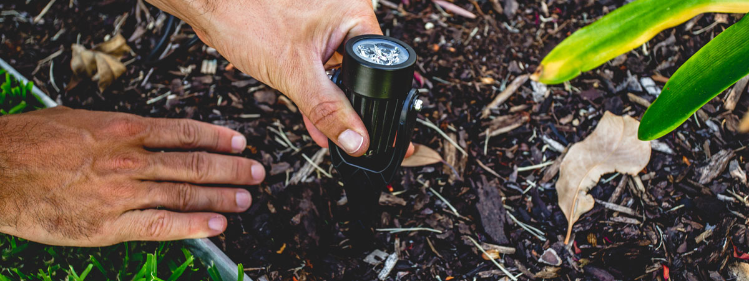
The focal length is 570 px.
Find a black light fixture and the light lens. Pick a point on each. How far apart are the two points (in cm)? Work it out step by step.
Black light fixture: at (379, 113), depth: about 40.0 cm
Light lens: at (381, 52), depth: about 38.8 cm
Offset across the image: about 4.2 cm
Depth offset = 40.0 - 38.8 = 1.2 cm
Total distance = sqrt(offset across the image^2 + depth offset^2) = sqrt(4.2^2 + 1.2^2) = 4.4 cm
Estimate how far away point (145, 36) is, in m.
0.701
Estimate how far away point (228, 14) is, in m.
0.459
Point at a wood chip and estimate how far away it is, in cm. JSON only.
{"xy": [491, 211], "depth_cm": 53.3}
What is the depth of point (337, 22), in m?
0.457
